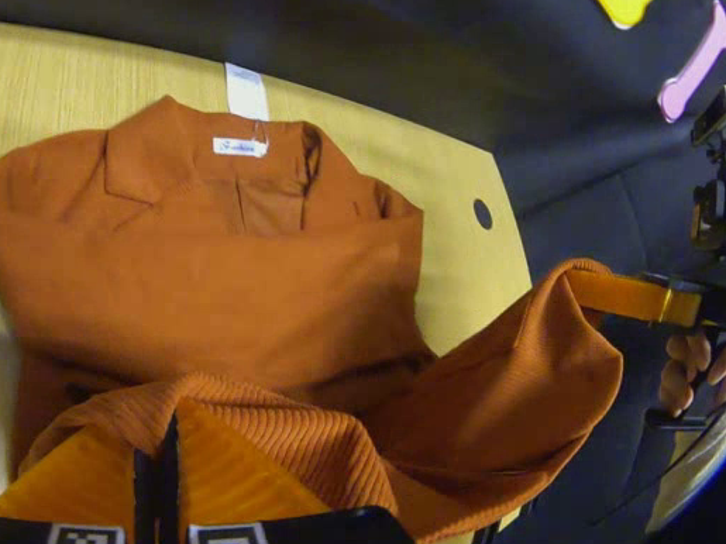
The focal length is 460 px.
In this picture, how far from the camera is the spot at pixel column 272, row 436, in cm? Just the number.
14.9
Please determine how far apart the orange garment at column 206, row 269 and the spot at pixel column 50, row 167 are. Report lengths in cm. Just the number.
14.8
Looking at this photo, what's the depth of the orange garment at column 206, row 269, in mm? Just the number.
327
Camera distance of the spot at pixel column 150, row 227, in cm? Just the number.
30.3
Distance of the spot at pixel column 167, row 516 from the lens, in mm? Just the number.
78
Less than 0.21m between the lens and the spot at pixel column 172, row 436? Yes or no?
yes
